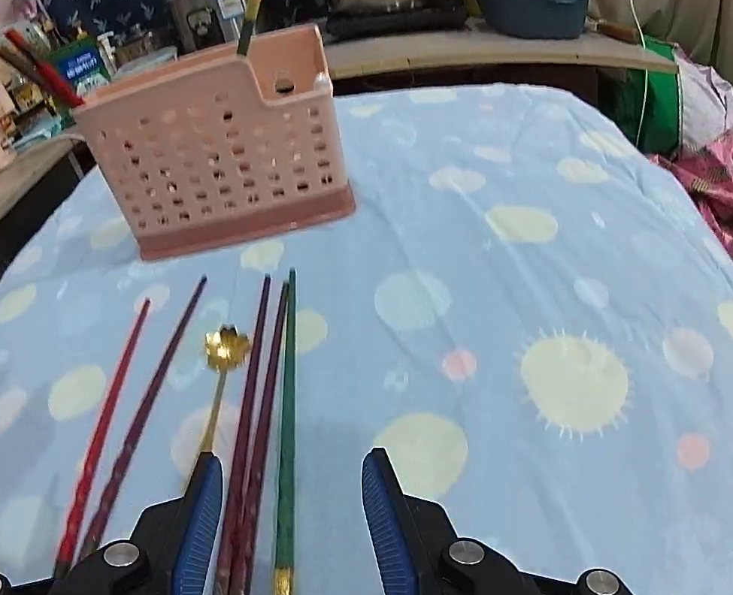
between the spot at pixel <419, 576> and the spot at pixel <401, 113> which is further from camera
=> The spot at pixel <401, 113>
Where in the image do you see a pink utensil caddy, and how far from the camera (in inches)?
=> <225, 161>, 12in
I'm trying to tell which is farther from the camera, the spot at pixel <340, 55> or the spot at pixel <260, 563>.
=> The spot at pixel <340, 55>
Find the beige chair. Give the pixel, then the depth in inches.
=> I can't tell, because I don't see any beige chair.
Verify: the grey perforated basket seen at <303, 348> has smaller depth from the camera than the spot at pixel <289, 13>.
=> I can't spot any grey perforated basket.
